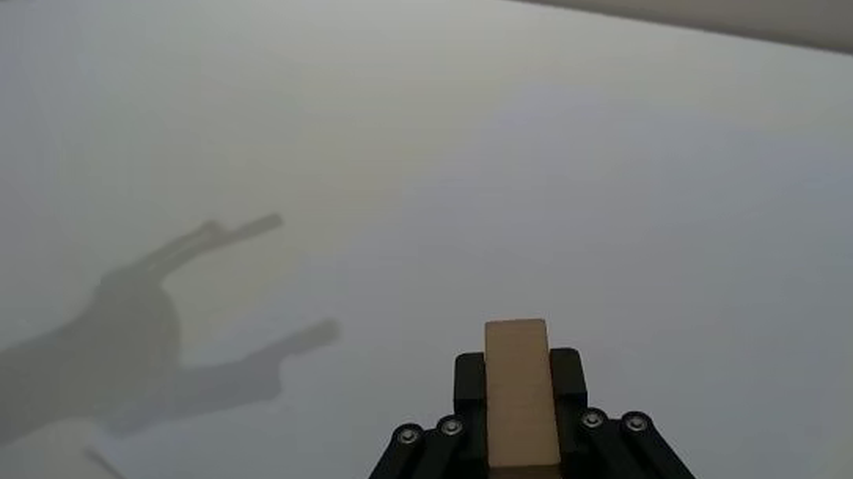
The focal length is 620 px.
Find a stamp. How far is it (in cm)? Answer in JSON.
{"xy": [522, 405], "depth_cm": 15.6}
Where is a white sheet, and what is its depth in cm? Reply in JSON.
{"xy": [629, 258], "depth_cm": 27.8}
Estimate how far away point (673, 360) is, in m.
0.237
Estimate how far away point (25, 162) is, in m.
0.372
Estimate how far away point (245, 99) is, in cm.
41.1
